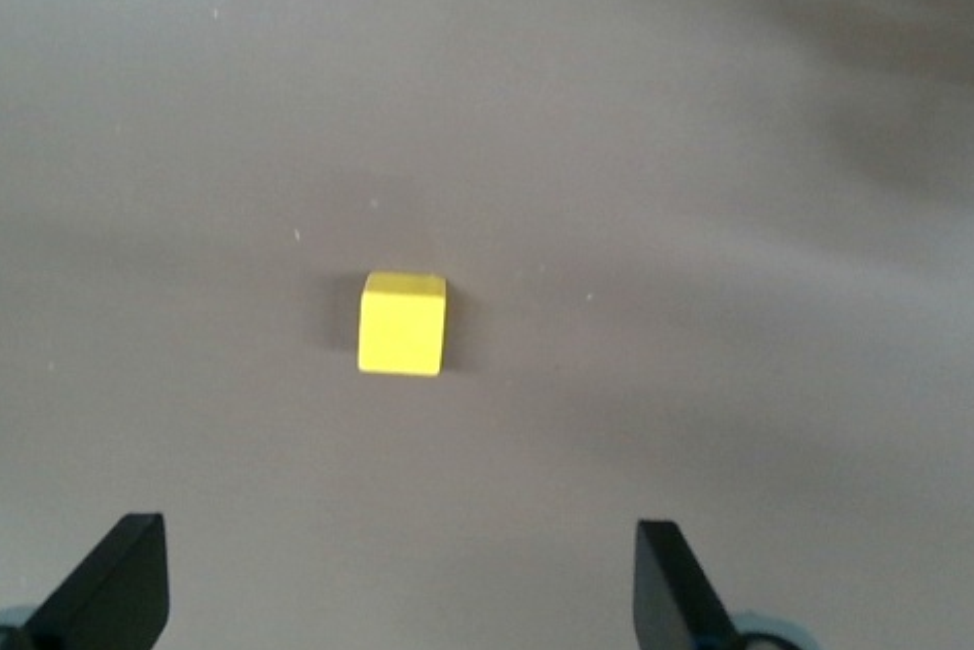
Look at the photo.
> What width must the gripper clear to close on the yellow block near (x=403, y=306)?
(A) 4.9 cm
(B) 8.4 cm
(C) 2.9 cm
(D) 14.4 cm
(A)
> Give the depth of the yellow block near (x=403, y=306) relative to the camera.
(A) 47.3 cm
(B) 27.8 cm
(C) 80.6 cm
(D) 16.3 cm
(A)
